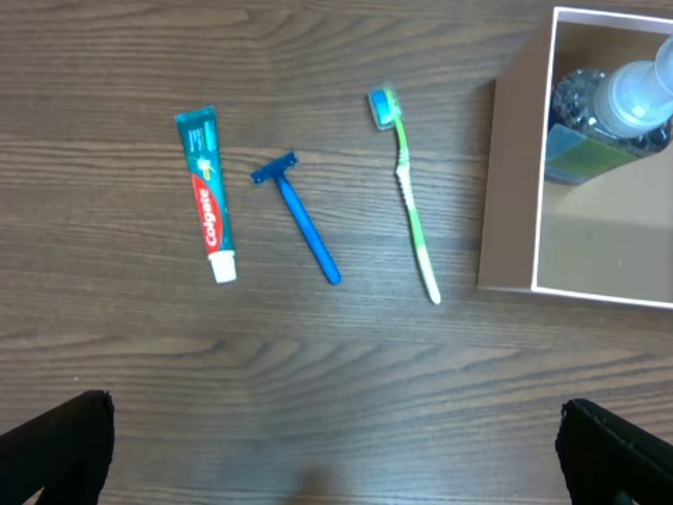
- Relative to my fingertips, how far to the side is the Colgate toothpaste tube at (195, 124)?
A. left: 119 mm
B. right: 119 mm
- A
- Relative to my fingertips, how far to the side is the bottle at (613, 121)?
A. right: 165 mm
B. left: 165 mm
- A
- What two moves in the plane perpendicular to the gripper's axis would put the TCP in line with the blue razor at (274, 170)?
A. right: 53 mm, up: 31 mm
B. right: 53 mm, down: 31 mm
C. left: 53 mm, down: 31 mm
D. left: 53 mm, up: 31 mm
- C
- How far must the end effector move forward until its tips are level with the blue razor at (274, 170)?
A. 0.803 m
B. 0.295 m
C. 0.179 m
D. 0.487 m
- B
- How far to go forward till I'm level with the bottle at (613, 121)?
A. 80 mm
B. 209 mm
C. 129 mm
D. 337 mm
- B
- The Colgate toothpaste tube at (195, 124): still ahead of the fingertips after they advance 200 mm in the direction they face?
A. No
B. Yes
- B
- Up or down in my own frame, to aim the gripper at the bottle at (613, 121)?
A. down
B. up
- B
